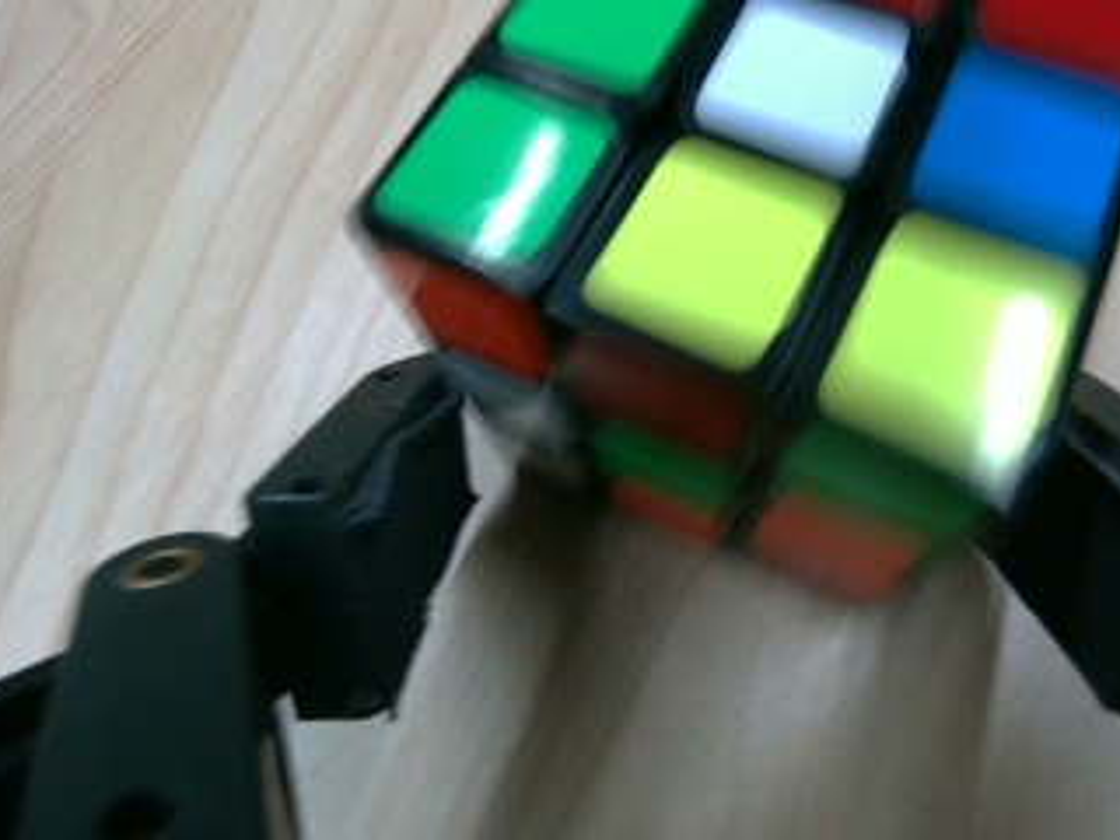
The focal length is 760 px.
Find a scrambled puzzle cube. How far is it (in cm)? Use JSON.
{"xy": [743, 215], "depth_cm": 6.0}
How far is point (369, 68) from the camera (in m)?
0.141
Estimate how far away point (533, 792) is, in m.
0.095
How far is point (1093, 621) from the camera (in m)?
0.075
